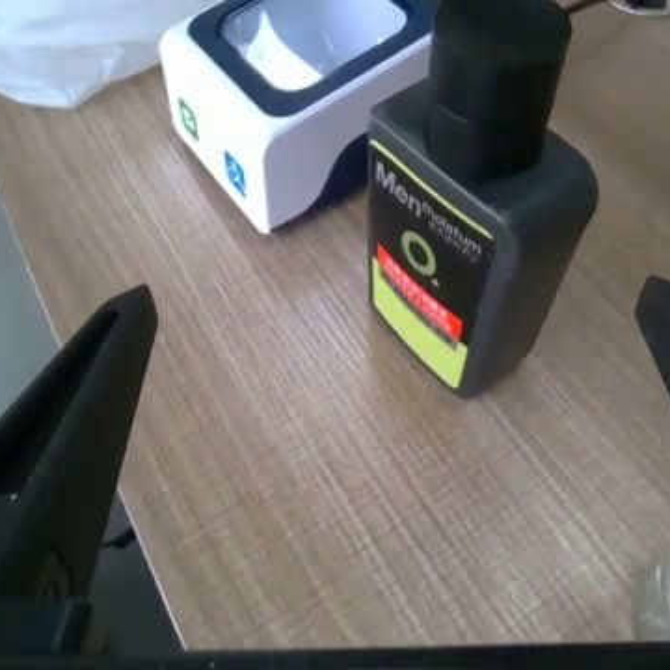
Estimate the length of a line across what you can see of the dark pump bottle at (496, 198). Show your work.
True span: about 6.8 cm
Opposite edges: (369, 198), (596, 198)
Span in pixels = 596 - 369 = 227 px
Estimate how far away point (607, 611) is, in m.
0.19
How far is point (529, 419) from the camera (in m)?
0.22
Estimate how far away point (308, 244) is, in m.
0.27
